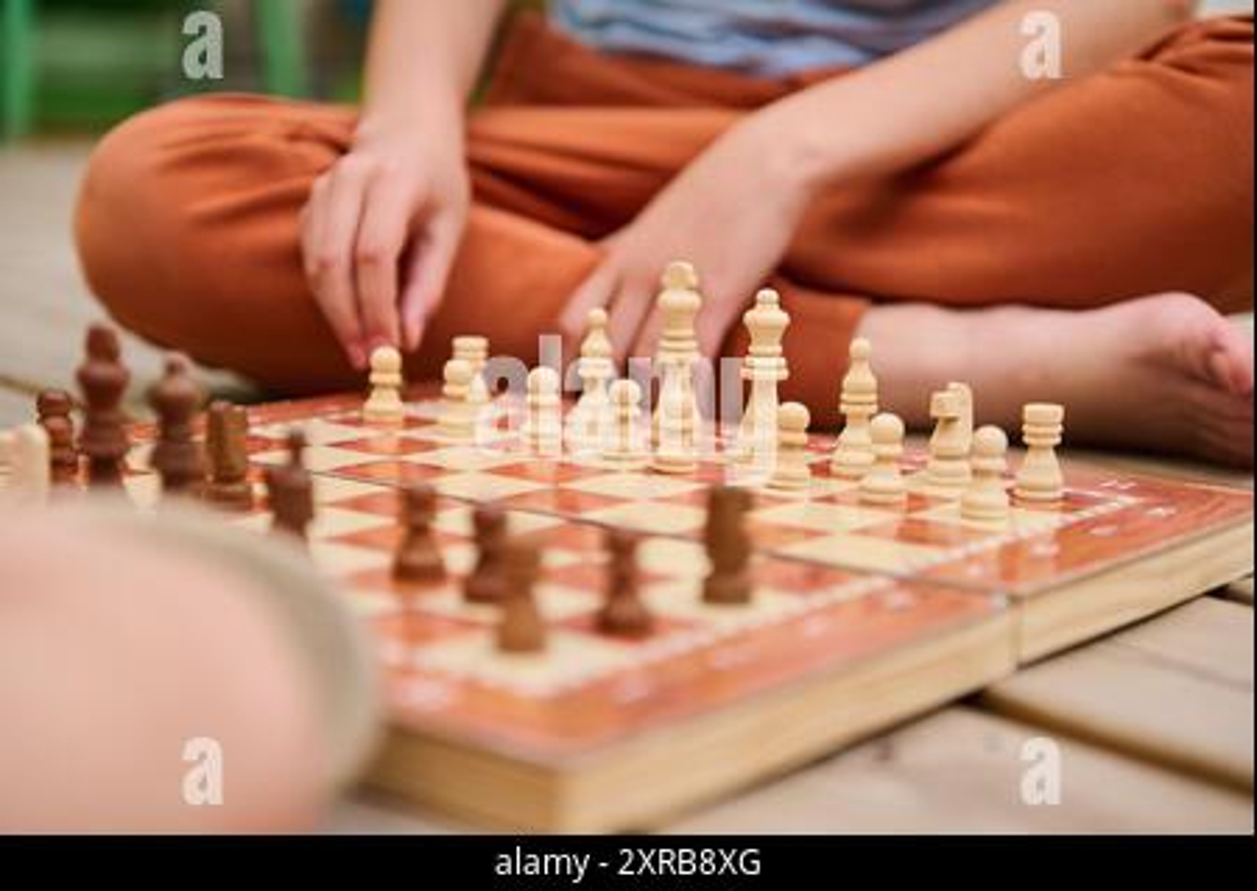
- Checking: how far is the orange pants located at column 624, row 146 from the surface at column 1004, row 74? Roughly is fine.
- Straight line: 21 cm.
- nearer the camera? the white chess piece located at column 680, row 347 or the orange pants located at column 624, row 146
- The white chess piece, I think.
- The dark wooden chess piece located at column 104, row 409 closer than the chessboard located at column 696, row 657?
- No.
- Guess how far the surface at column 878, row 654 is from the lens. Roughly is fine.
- 96 cm, roughly.
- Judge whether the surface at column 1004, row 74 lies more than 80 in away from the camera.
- No.
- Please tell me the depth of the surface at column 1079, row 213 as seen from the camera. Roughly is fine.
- 143 cm.
